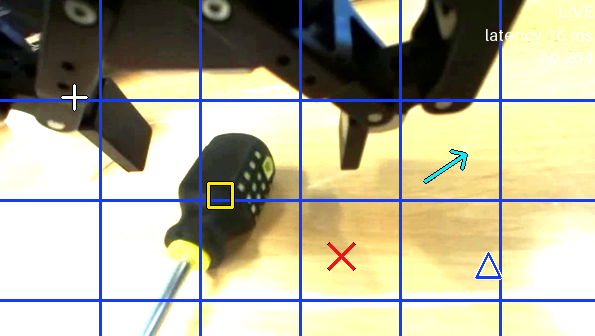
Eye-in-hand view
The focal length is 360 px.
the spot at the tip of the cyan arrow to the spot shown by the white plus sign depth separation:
0.083 m.
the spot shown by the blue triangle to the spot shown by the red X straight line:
0.054 m.
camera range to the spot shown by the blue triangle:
0.130 m.
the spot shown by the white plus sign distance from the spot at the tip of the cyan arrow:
0.162 m.
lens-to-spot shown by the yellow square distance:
0.155 m.
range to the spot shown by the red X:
0.147 m.
